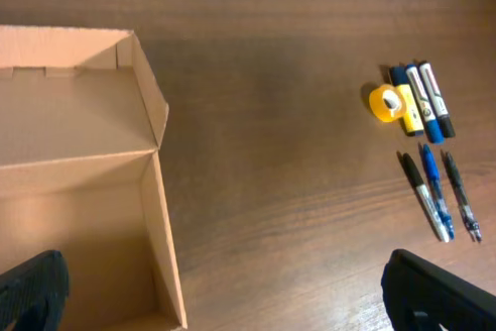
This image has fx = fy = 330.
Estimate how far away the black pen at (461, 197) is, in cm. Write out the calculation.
Actual size ≈ 13.8 cm
Edges: (445, 155), (478, 241)
Apparent size = √((478 - 445)² + (241 - 155)²) = 92 px
Distance from the camera = focal length · actual size / apparent size = 330 · 13.8 / 92 = 49.5 cm
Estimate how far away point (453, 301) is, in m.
0.07
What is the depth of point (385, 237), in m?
0.44
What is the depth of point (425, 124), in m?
0.53
